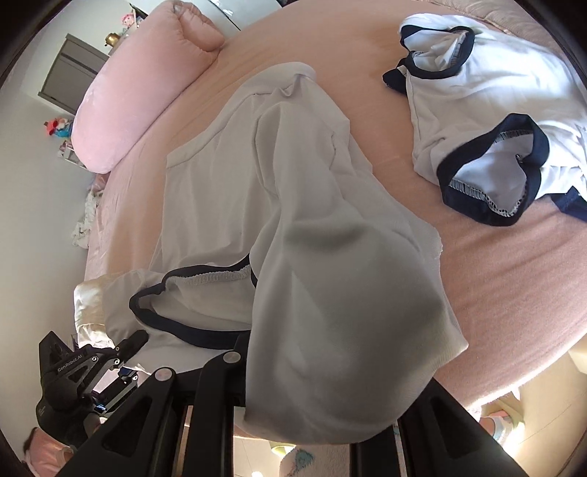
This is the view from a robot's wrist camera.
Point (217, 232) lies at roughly 203 mm from the camera.
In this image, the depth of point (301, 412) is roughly 61 mm.
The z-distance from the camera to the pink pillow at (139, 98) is 537 mm.
